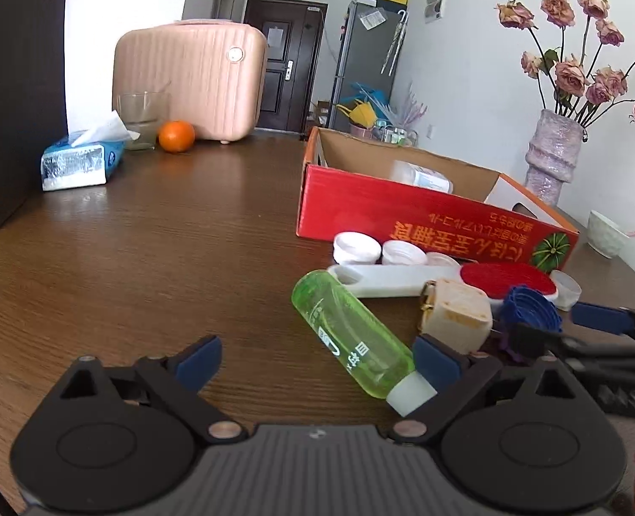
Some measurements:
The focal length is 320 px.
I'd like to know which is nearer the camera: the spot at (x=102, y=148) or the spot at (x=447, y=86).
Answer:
spot at (x=102, y=148)
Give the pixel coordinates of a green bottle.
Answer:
(x=351, y=341)
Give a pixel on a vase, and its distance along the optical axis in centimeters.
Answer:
(x=552, y=155), 53.6 cm
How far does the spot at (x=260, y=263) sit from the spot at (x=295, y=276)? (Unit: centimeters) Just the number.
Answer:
3.0
